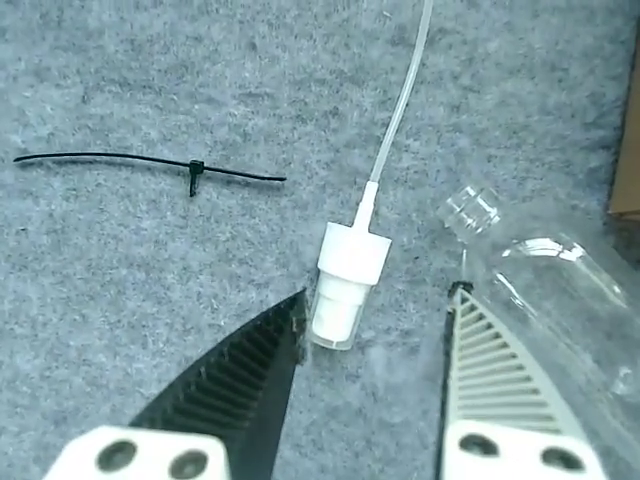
Q1. Please report the distance between the lens and the surface at 125,383. Report lengths in centimeters. Round it.
A1. around 18 centimetres

Q2. Is distance camera to the surface at 348,297 smaller than 35 centimetres? True or false?
A2. true

Q3. How far does the uncapped bottle located at 560,290 sit from the surface at 136,201, in centimeters? Round it.
A3. around 16 centimetres

Q4. Give an estimate of the distance between the surface at 638,348 and the carpet located at 121,70. Report lengths in centimeters. Round it.
A4. around 22 centimetres

Q5. Report the depth value at the surface at 638,348. Report lengths in centimeters. Round it.
A5. around 16 centimetres

Q6. Depth to the carpet located at 121,70, please. Report lengths in centimeters. Round it.
A6. around 18 centimetres

Q7. I want to know how far the uncapped bottle located at 560,290 is from the camera. Report lengths in centimeters. Round it.
A7. around 16 centimetres

